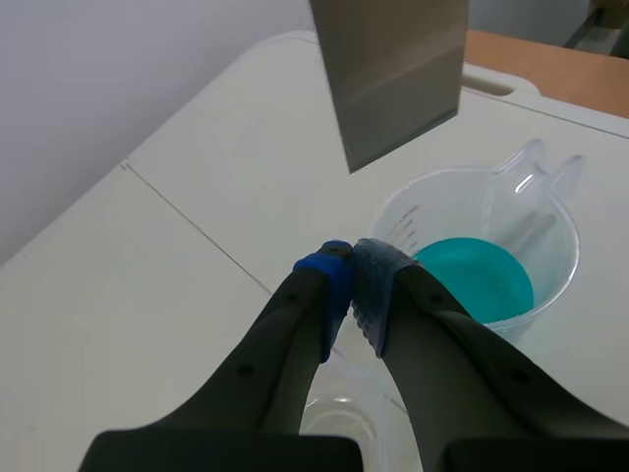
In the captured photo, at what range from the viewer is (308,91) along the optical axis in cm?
44.5

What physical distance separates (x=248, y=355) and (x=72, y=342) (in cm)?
36.3

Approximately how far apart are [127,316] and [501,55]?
29.14 inches

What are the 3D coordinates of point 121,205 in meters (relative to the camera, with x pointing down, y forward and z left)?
(-0.044, 0.443, 0.226)

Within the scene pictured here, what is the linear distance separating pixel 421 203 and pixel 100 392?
0.976 feet

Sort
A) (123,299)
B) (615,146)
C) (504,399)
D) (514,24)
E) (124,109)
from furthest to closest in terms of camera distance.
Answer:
(514,24) → (124,109) → (123,299) → (615,146) → (504,399)

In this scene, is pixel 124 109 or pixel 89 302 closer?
pixel 89 302

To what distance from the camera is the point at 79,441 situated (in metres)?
0.300

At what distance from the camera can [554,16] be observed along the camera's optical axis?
1288mm

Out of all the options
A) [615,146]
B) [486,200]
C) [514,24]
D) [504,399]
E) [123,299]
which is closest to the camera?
[504,399]

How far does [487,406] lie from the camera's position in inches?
2.58

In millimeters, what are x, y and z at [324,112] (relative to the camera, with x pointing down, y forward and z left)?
(-141, 417, -8)

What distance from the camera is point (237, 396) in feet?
0.210

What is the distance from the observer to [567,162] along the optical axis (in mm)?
294

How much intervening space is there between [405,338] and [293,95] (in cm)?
40.8

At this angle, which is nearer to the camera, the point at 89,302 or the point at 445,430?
the point at 445,430

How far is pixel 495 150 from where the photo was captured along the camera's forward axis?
0.321 m

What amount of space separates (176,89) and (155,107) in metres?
0.040

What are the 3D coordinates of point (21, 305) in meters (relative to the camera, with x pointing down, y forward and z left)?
(0.066, 0.404, 0.313)

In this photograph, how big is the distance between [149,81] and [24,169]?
0.192m

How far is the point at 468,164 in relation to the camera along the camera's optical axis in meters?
0.323

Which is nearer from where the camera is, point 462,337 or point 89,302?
point 462,337

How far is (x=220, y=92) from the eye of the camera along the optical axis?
501 mm
